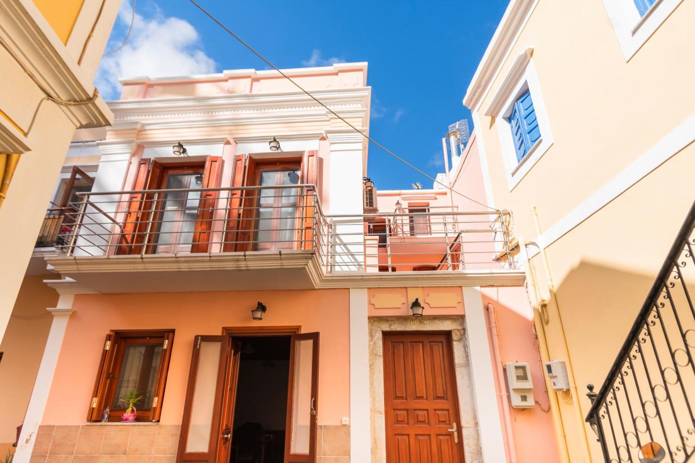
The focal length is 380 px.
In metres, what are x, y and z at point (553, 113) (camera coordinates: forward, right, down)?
(5.23, 2.81, -1.62)

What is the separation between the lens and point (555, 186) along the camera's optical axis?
515 cm

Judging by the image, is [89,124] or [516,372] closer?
[89,124]

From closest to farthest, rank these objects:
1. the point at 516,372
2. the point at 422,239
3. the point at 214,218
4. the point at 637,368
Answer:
the point at 637,368, the point at 516,372, the point at 214,218, the point at 422,239

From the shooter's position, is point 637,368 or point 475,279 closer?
point 637,368

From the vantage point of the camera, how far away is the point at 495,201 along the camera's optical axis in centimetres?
696

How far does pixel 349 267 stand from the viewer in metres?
6.02

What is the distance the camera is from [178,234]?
6598mm

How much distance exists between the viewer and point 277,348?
28.0ft

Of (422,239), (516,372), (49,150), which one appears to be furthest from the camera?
(422,239)

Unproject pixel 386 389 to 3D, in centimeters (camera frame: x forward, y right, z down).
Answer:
(539, 55, 224)

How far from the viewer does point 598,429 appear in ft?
11.9

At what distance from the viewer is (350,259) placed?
239 inches

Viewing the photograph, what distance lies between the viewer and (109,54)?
14.5ft

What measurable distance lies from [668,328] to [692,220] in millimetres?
1291

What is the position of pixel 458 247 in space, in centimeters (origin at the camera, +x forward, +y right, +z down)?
(902, 263, 37)

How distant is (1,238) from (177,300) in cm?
345

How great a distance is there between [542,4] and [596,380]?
514 centimetres

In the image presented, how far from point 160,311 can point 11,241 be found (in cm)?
340

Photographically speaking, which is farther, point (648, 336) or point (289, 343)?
point (289, 343)

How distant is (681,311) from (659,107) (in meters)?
1.89

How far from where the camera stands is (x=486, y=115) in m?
7.32

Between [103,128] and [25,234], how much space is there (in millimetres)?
5328
